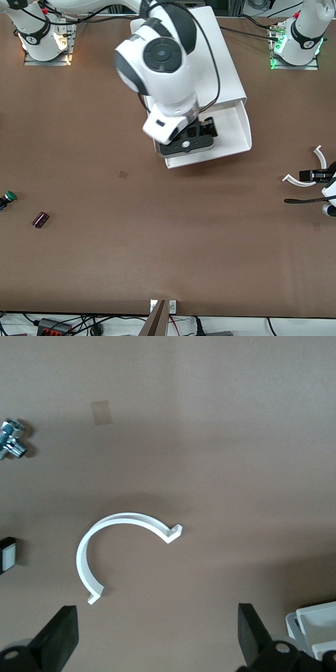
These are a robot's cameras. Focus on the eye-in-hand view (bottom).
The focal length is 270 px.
The white curved clip at <83, 557> has a depth from the camera of 42.6 cm.
The white curved clip at <83, 557> lies to the gripper's left.
